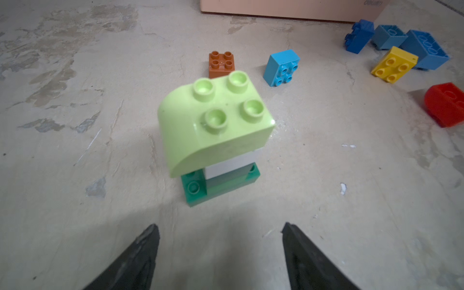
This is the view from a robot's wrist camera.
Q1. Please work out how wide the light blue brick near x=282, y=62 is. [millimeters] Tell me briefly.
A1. About 33 millimetres across.

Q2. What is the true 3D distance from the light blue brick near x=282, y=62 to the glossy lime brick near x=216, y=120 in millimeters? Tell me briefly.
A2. roughly 151 millimetres

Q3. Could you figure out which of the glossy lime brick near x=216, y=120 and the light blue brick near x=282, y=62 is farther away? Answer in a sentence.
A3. It would be the light blue brick.

